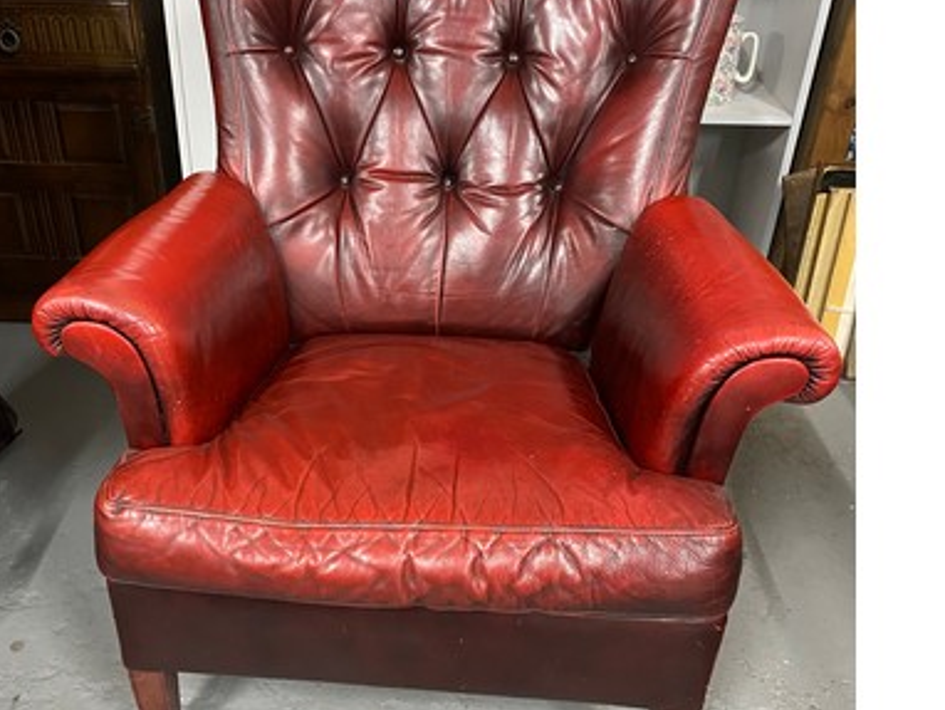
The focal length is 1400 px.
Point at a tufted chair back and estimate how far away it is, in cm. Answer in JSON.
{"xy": [461, 75], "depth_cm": 171.4}
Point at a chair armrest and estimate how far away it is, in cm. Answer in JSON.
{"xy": [701, 342], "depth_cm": 140.9}
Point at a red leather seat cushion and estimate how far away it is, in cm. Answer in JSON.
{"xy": [419, 493], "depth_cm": 141.2}
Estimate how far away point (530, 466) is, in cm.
144.3
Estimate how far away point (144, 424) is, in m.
1.460
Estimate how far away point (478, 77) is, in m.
1.714
